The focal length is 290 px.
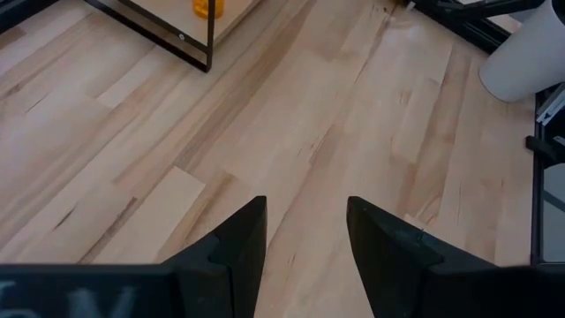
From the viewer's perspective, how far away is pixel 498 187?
1.436 ft

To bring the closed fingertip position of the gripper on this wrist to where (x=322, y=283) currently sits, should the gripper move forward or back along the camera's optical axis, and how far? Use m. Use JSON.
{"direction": "forward", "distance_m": 0.201}

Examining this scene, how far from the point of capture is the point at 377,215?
8.7 centimetres

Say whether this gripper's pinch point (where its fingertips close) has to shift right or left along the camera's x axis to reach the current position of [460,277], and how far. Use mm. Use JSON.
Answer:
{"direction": "right", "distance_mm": 21}

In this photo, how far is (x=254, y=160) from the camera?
347 millimetres

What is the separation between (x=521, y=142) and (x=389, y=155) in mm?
282

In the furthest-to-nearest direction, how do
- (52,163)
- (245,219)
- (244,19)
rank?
(244,19) → (52,163) → (245,219)

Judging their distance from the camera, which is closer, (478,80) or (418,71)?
(418,71)

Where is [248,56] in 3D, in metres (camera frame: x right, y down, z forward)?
(-0.051, -0.152, 0.409)

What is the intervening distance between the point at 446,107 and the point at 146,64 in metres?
0.464

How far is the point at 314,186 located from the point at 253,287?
0.903ft

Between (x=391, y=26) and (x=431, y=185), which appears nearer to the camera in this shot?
(x=431, y=185)

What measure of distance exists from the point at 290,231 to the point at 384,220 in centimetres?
24.8

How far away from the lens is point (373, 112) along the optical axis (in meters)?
0.431

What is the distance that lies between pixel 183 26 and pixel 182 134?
13.0cm

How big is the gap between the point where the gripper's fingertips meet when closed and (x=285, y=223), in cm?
22.2

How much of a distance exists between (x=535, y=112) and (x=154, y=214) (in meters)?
0.681

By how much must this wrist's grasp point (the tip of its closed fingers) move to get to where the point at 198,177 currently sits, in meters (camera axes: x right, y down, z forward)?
(-0.106, -0.001, 0.210)

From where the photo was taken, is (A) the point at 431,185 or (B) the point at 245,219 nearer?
(B) the point at 245,219

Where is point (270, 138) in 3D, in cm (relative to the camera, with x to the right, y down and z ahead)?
(-1.8, -3.0, 36.5)

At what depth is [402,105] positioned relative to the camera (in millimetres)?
454

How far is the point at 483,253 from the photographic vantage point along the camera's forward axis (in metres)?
0.383

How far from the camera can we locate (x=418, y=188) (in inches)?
15.60

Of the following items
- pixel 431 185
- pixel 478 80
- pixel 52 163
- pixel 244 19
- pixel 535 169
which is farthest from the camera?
pixel 478 80

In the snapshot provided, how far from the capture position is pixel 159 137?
0.326 meters

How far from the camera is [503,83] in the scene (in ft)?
1.674

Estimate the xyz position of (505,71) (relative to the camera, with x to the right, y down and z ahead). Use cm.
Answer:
(39.4, -16.2, 50.4)
